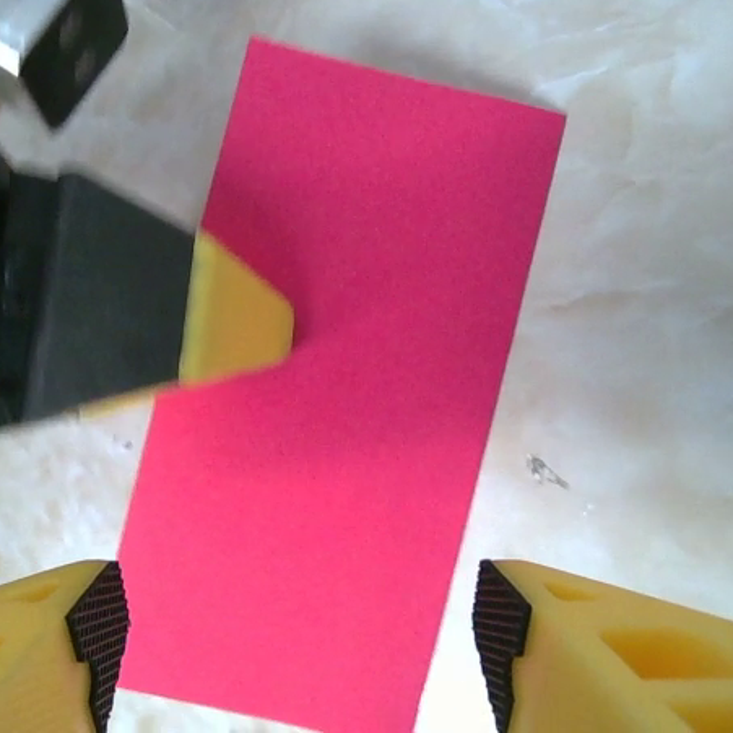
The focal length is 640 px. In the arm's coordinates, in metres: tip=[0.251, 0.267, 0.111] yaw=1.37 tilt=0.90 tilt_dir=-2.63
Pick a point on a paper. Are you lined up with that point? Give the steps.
Paper: at (306, 488)
Going straight down, the gripper lands at: (542, 534)
Error right in the picture ~ -0.058 m
Error up in the picture ~ 0.013 m
Picture right, in the arm's axes = (cos(yaw), sin(yaw)) = (cos(1.37), sin(1.37)) = (0.199, 0.980)
Picture up, in the arm's axes = (-sin(yaw), cos(yaw)) = (-0.980, 0.199)
Move = error right * picture right + error up * picture up = -0.058 * (0.199, 0.980) + 0.013 * (-0.980, 0.199) = (-0.024, -0.054) m
Target = tip + move = (0.251, 0.267) + (-0.024, -0.054) = (0.227, 0.213) m
Length of the move = sqrt((-0.024)**2 + (-0.054)**2) = 0.059 m
Lined up (within 0.02 m)? 0.059 >= 0.02, so no
